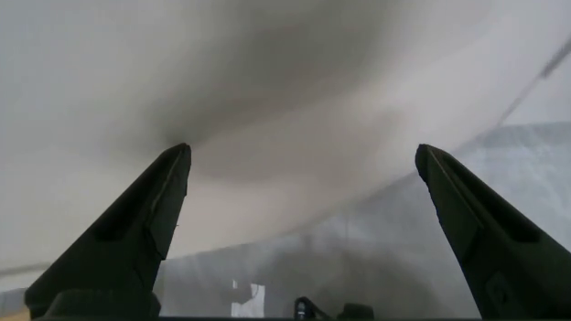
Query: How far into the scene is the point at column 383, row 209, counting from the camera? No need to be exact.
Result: It's roughly 680mm from the lens.
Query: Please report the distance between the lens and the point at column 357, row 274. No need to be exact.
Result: 688mm.
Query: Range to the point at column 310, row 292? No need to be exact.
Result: Roughly 735mm from the viewpoint.
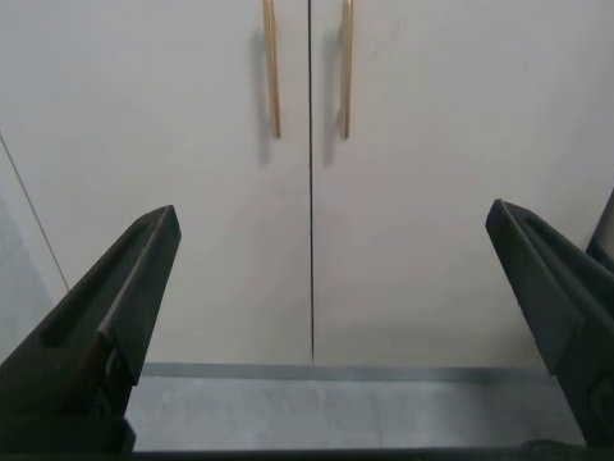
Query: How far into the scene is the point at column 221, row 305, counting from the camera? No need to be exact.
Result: It's roughly 692mm from the lens.
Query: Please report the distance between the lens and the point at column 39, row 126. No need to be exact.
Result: 525mm.
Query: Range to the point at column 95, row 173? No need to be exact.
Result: Roughly 560mm from the viewpoint.
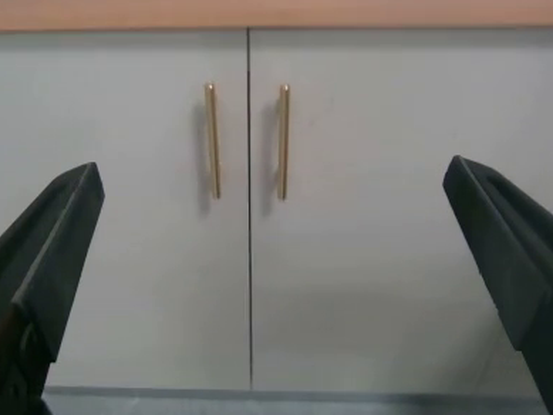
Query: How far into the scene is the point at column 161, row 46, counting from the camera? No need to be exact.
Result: It's roughly 485mm from the lens.
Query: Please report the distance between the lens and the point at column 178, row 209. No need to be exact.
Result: 617mm.
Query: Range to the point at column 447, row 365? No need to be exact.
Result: Roughly 838mm from the viewpoint.
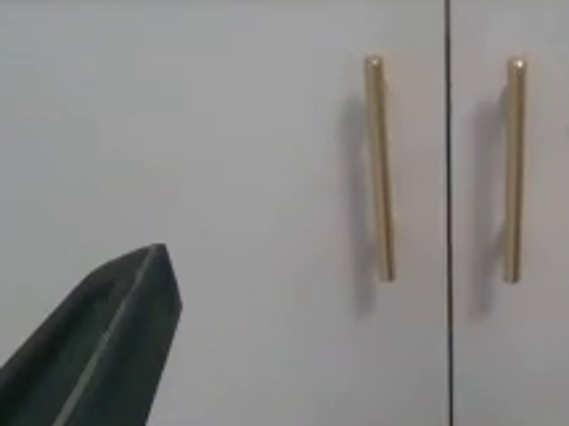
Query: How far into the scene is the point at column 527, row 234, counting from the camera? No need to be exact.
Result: It's roughly 556mm from the lens.
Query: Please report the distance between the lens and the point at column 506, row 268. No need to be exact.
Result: 535mm.
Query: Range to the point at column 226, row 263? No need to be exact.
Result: Roughly 608mm from the viewpoint.
